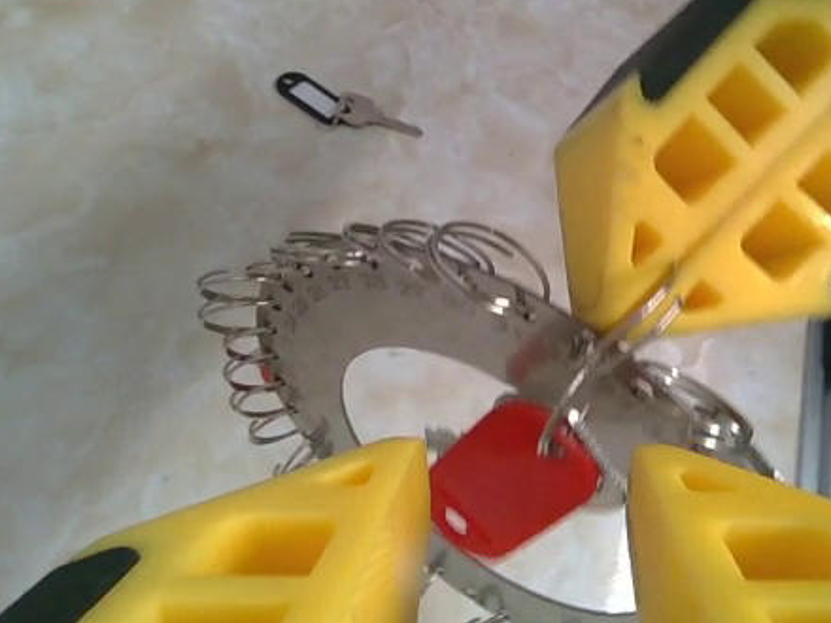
The fingertips would draw level with the red key located at (x=501, y=493) after a forward move of 2.6 cm.
For the arm to point straight at the red key located at (x=501, y=493), its up/down shift in the gripper's own frame is 3.1 cm down.
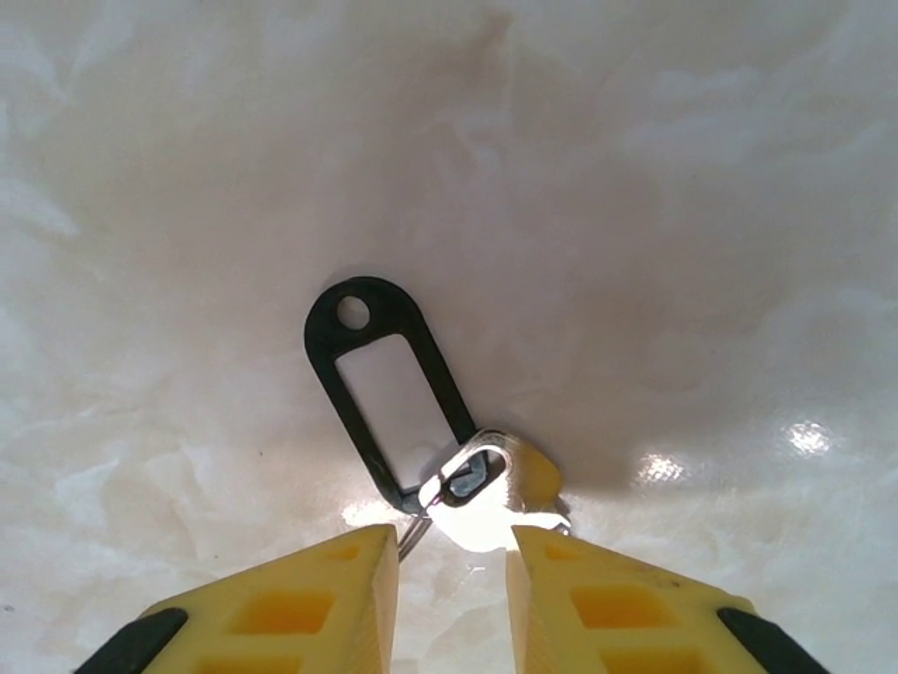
The fingertips would draw level with the key located at (x=519, y=492) after a forward move of 1.4 cm.
